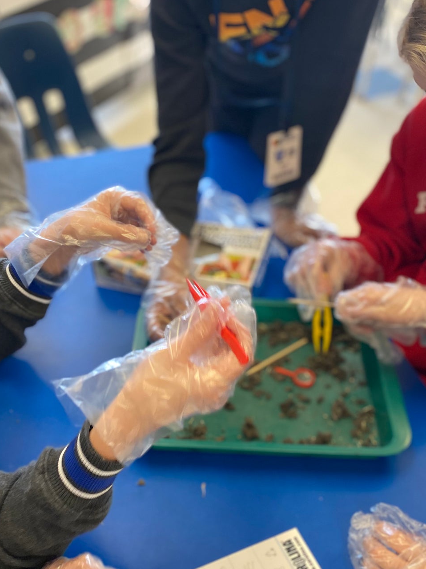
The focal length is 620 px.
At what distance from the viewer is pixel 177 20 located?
3.83 ft

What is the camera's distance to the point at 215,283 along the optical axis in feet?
3.73

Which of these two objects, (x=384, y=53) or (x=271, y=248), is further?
(x=384, y=53)

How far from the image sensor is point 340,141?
3.04 meters

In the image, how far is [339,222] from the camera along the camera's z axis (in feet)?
8.47

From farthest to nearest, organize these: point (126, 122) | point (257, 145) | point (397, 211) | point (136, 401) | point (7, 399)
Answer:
point (126, 122) > point (257, 145) > point (397, 211) > point (7, 399) > point (136, 401)

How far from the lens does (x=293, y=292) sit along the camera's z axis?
3.88 ft

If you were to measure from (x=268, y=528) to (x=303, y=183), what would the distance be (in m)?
0.93

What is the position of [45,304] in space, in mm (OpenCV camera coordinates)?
(-251, 30, 910)

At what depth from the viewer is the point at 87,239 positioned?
846 mm

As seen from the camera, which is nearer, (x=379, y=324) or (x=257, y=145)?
(x=379, y=324)

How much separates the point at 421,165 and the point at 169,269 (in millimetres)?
454

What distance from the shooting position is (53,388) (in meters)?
0.95

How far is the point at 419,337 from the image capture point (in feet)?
3.45

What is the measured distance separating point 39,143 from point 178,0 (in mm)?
1959

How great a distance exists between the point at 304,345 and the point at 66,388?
0.47 meters

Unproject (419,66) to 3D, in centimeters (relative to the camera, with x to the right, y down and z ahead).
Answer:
(24, -25, 74)

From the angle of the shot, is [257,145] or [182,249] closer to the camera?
[182,249]

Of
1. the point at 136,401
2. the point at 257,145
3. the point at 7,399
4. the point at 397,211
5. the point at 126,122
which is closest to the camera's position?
the point at 136,401

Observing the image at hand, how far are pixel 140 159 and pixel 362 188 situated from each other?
1.50 meters

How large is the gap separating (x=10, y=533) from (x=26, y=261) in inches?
15.1

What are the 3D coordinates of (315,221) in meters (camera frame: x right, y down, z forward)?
(0.24, -0.15, 1.49)

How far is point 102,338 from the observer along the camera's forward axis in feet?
3.46
